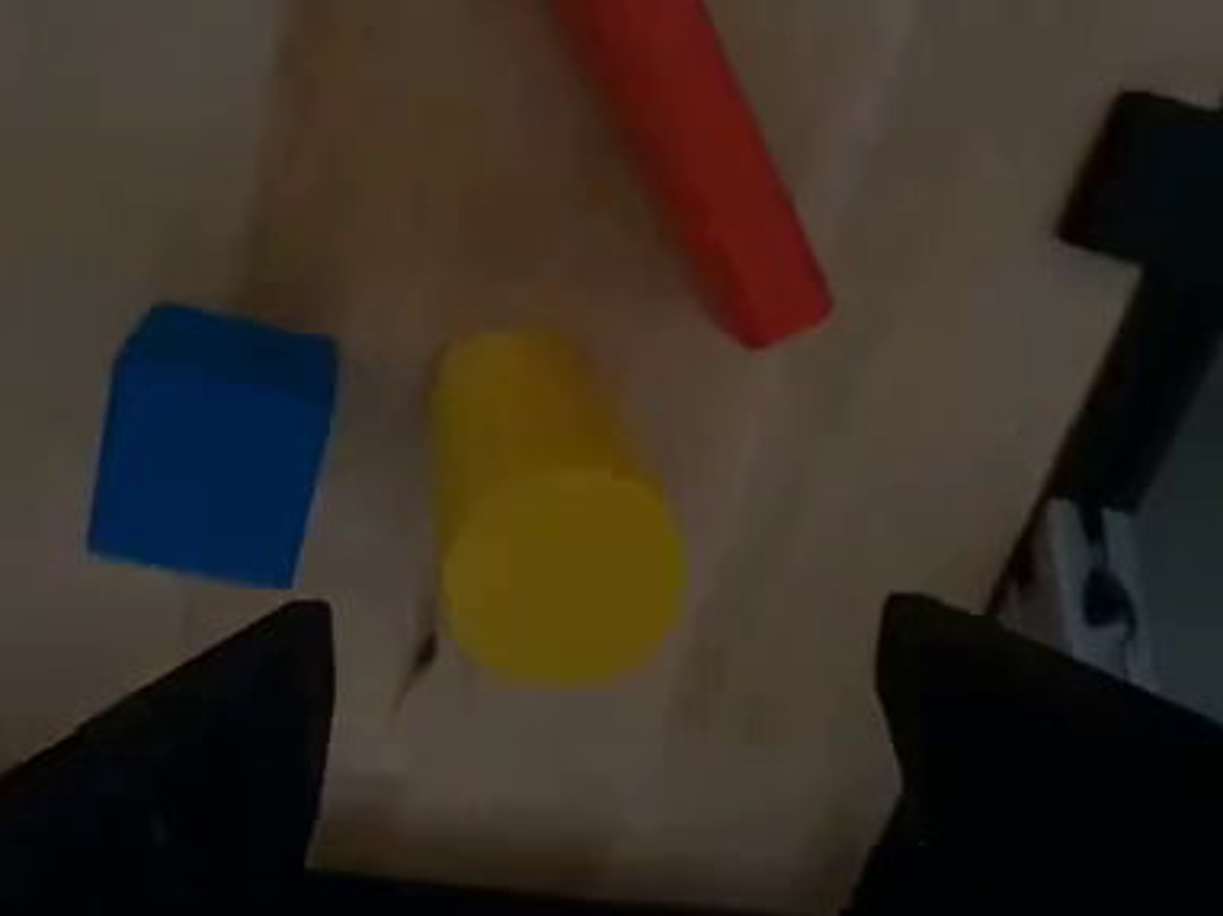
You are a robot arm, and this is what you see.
Is pulling the red bar to the left in the photo a way to move it away from the blue cube at 222,382?
Answer:
no
Starting your eye at the red bar in the image and moving it to the blue cube at 222,382, does your gaze move left or right?
Answer:
left
